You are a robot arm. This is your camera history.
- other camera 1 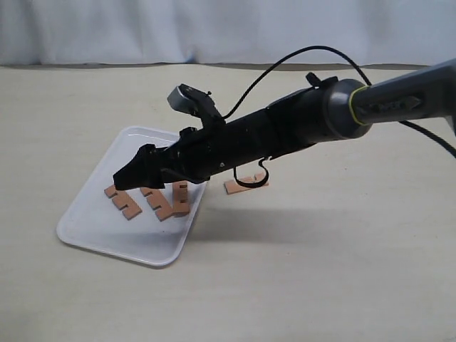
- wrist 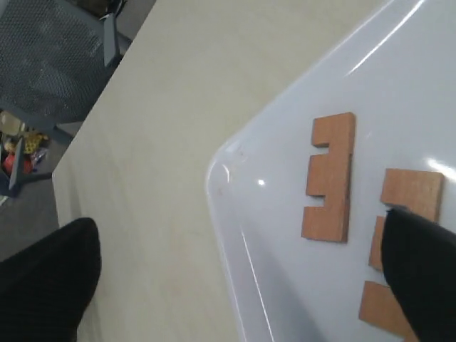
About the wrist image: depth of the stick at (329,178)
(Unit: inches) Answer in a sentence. The camera sees the stick at (329,178) at a depth of 8.0 in.
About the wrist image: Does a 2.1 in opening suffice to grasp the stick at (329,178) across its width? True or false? True.
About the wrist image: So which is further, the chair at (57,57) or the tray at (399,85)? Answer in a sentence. Measured from the camera, the farther of the chair at (57,57) and the tray at (399,85) is the chair.
